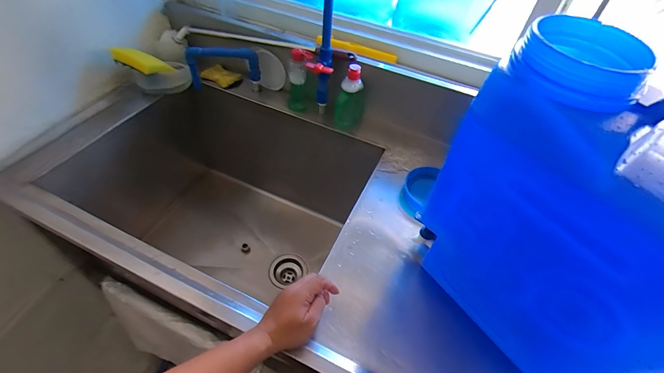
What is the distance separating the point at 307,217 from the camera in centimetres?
109.0

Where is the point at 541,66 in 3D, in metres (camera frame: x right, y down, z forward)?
(0.204, -0.116, 0.321)

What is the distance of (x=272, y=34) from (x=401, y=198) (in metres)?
0.57

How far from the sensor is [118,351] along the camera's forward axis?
1.07 m

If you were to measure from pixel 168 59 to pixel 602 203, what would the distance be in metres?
1.02

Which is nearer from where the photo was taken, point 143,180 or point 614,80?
point 614,80

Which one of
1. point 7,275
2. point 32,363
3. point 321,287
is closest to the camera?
point 321,287

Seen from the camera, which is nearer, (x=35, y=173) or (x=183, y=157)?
(x=35, y=173)

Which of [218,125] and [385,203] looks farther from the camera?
[218,125]

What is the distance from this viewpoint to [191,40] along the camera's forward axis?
3.079 feet

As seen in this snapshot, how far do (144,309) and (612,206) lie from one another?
979 mm

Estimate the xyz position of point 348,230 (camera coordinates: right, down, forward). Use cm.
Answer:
(3.1, 8.7, 64.3)

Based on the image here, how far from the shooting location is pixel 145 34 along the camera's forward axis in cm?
84.3

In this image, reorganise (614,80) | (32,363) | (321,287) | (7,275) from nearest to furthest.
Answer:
(614,80), (321,287), (7,275), (32,363)

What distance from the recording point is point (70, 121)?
0.72 metres

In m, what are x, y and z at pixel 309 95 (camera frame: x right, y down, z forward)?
(-0.056, -0.232, 0.838)

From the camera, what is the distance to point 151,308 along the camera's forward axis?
874mm

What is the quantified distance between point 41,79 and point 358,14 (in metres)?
0.79

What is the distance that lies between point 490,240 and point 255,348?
0.33 metres

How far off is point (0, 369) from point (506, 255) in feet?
3.85

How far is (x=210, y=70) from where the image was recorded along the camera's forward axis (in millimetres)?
927

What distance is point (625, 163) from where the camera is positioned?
0.29 meters

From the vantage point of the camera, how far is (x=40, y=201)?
2.025 feet
